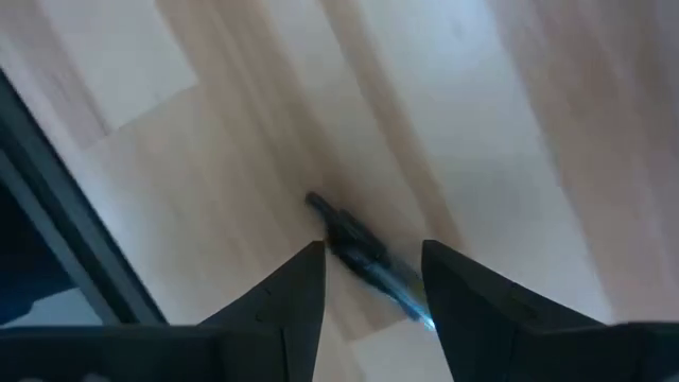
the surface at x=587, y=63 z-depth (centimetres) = 9.9
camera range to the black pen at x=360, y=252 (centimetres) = 11.1
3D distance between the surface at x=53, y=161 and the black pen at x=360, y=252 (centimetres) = 10.3
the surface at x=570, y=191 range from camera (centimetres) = 10.7
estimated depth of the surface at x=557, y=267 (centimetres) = 11.2
